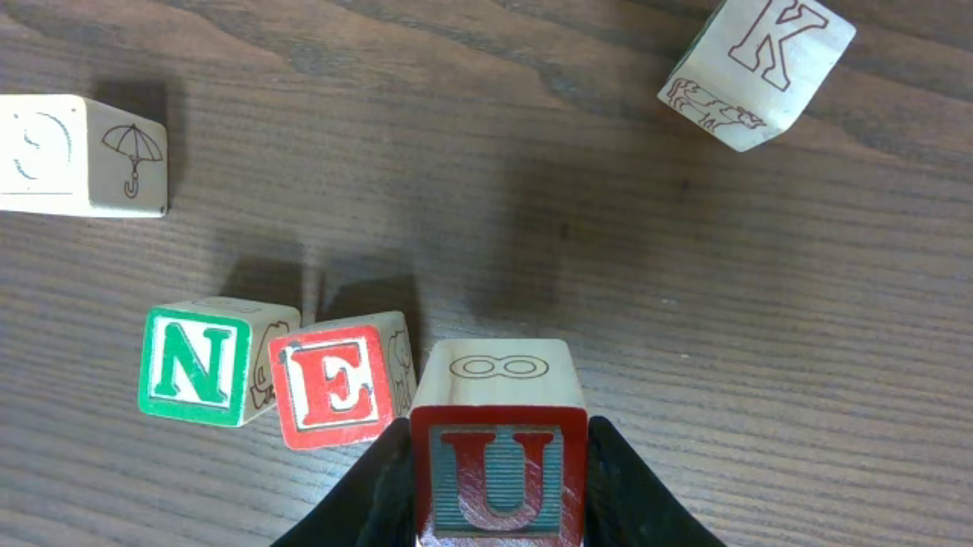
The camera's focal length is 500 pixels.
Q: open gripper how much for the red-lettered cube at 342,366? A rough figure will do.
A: 4 centimeters
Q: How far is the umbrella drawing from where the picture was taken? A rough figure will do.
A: 14 centimeters
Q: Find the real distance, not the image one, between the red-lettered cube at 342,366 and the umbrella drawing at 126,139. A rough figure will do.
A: 9 centimeters
